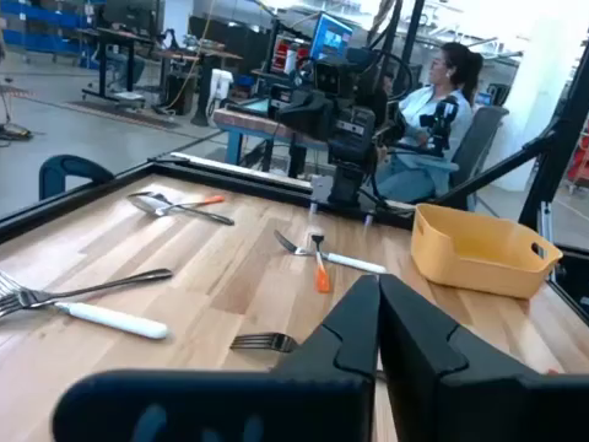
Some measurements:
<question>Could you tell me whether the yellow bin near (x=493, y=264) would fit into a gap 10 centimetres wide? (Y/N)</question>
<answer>N</answer>
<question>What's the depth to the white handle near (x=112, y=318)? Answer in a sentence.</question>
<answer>Measured from the camera, the white handle near (x=112, y=318) is 34.7 centimetres away.</answer>
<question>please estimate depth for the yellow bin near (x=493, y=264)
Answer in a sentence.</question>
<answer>Measured from the camera, the yellow bin near (x=493, y=264) is 55.2 centimetres away.</answer>
